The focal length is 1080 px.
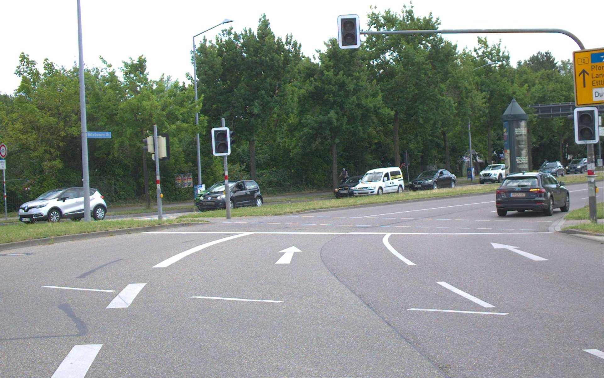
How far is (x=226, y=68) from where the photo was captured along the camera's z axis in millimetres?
62641

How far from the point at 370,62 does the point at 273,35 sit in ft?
37.8

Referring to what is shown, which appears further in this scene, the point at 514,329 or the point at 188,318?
the point at 188,318

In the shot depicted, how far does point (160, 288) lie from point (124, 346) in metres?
5.18

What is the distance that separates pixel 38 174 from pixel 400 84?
1197 inches

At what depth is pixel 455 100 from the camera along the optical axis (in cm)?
7659

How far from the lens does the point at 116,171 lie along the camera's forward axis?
62450 mm

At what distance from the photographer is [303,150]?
7198 centimetres

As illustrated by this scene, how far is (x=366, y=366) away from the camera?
8.44 m

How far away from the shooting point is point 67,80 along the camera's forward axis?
54.7 meters

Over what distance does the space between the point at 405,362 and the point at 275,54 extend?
54485 mm

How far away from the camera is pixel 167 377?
26.6ft

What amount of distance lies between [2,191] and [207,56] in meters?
13.9

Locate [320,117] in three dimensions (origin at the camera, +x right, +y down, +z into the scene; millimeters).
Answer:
(1359, -4388, 70914)

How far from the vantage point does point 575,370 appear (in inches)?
316

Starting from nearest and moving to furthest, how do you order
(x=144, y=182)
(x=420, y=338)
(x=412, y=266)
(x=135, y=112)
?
(x=420, y=338) < (x=412, y=266) < (x=135, y=112) < (x=144, y=182)

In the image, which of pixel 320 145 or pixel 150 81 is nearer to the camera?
pixel 150 81

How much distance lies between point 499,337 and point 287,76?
55.0 m

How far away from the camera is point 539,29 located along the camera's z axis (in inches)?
1172

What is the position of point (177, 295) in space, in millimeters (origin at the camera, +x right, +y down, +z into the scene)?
(-1560, 1398, 13726)

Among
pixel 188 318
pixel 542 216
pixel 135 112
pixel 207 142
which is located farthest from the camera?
pixel 207 142

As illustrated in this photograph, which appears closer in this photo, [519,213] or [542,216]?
[542,216]

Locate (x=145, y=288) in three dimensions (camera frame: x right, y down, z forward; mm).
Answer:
(-2113, 1398, 14700)
